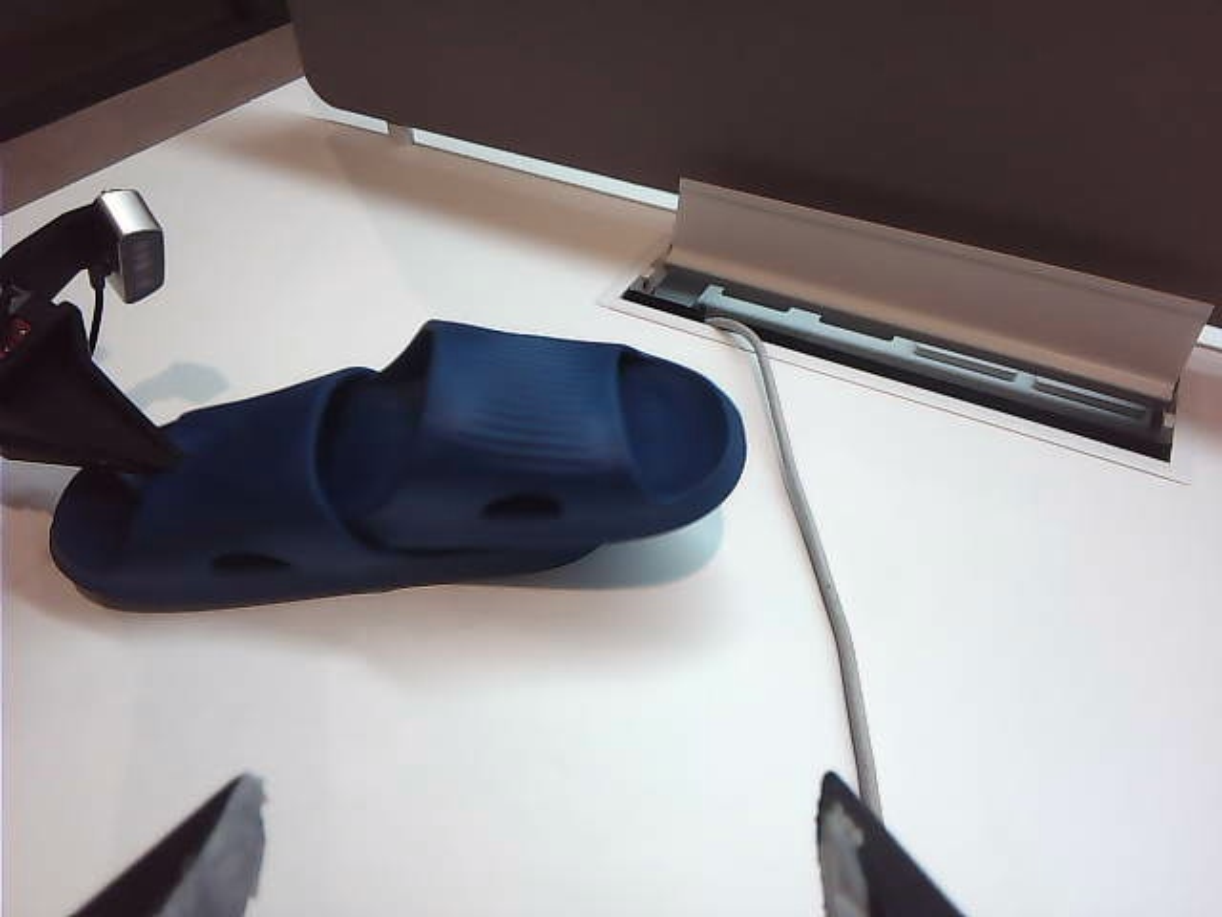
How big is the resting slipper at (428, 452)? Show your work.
Physical span ≈ 34.2 cm
Edges: (65, 493), (740, 418)
Apparent span = √((740 - 65)² + (493 - 418)²) = 679 px
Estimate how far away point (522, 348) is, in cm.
42.0
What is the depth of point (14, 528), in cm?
47.6
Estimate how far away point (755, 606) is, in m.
0.439
